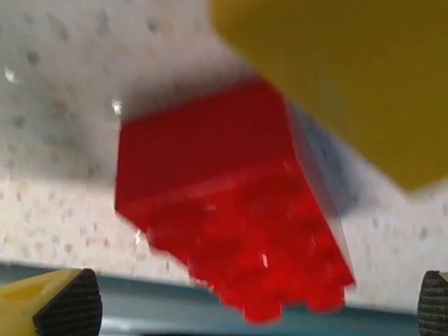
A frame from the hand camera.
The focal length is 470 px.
- Grasp planning: width of the red lego seen at <228, 199>? Don't use digits.
- thirty-one millimetres
- Let me know the depth of the red lego seen at <228, 199>. Don't use digits.
- seventy-eight millimetres
